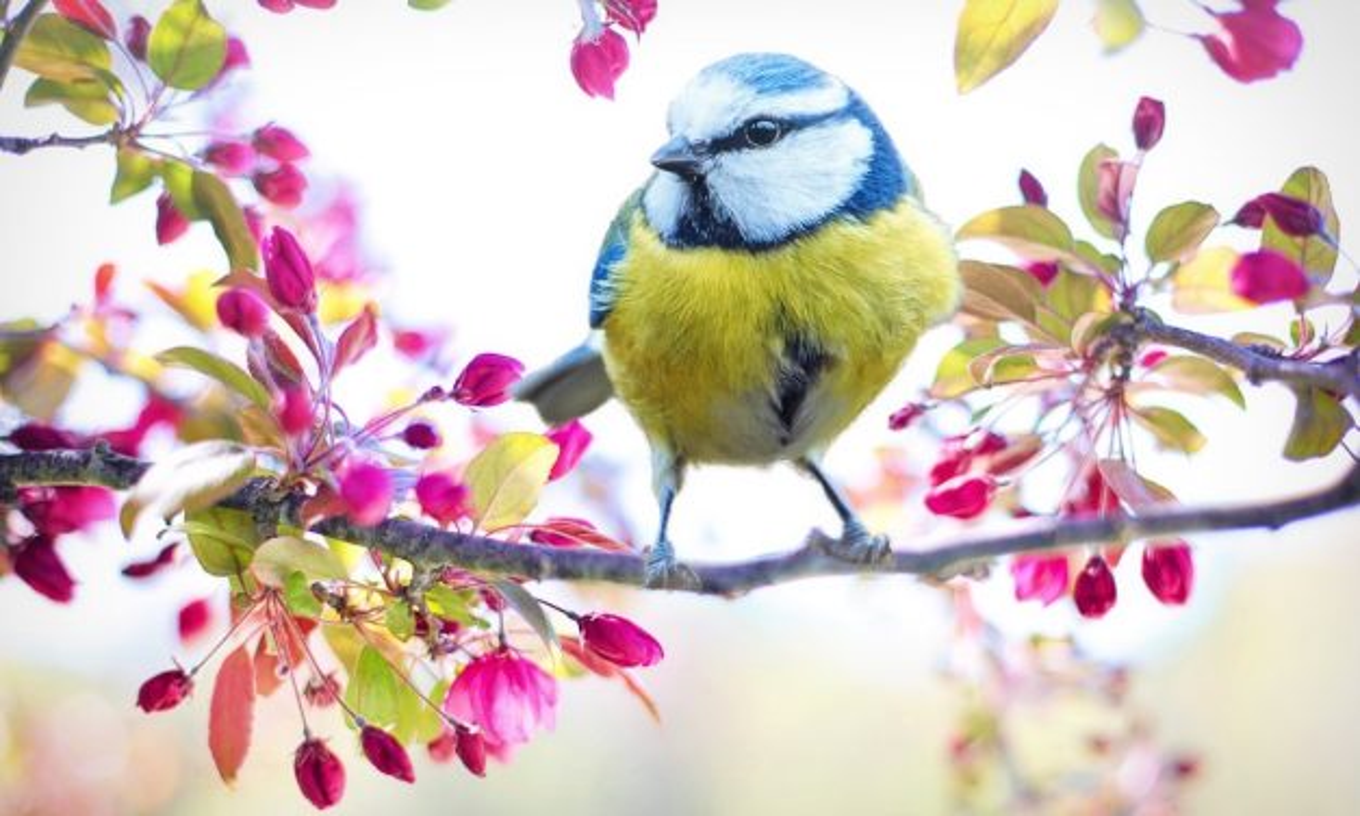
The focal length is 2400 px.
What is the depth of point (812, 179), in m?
0.39
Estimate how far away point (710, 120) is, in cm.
38.0
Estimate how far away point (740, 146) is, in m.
0.39
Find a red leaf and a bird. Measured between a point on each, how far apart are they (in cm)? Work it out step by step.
Red leaf: at (233, 712), depth ~ 31.3 cm
Bird: at (758, 287), depth ~ 38.5 cm
Offset in the image plane ~ 9.2 cm
Depth offset = 38.5 - 31.3 = 7.2 cm
Straight-line distance = sqrt(offset in the image plane**2 + depth offset**2) = sqrt(9.2**2 + 7.2**2) = 11.7 cm
